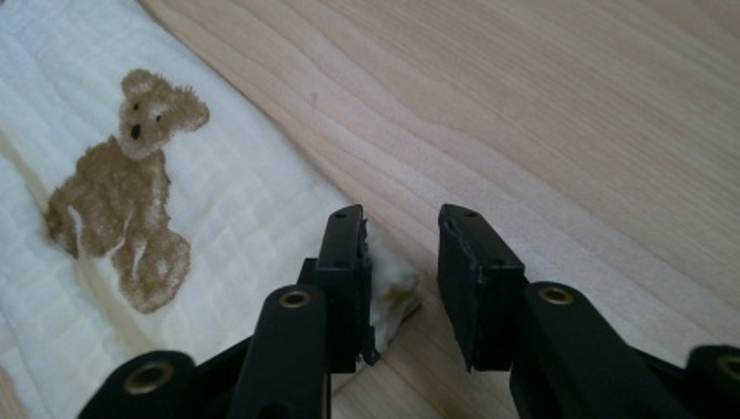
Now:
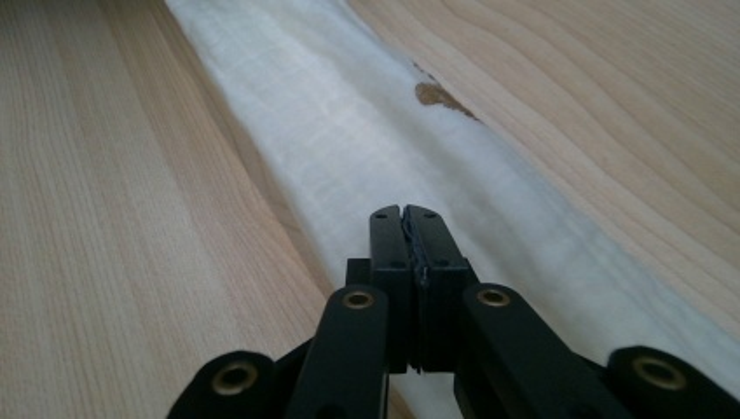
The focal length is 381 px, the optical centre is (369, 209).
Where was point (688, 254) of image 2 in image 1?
[377, 164]
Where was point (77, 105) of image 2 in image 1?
out of view
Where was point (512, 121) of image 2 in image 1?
[235, 78]
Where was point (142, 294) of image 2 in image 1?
out of view
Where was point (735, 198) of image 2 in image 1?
[422, 107]
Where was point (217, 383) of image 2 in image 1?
on the gripper
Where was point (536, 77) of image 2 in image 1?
[262, 34]
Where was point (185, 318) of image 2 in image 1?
out of view
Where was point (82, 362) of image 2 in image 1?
out of view
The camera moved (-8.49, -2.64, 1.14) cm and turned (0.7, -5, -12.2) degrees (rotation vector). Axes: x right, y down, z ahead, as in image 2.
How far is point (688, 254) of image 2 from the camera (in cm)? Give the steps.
In image 1: (377, 164)
Lens distortion: small
Corrected for the turn = (377, 164) rotated by (-0.7, 5, 12.2) degrees = (419, 175)
Disparity in x = 419 - 688 = -269 px
Pixels from centre = 419 - 369 = 50 px
Depth = (focal length · move right - pixels from centre · move ahead) / disparity = (381 · (-8.49) - 50 · 1.14) / (-269) = (-3234.69 - 57) / (-269) = -3291.69 / (-269) = 12.2 cm
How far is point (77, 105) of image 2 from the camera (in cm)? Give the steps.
In image 1: out of view, so can't triangulate
Estimated depth ≈ 17.1 cm
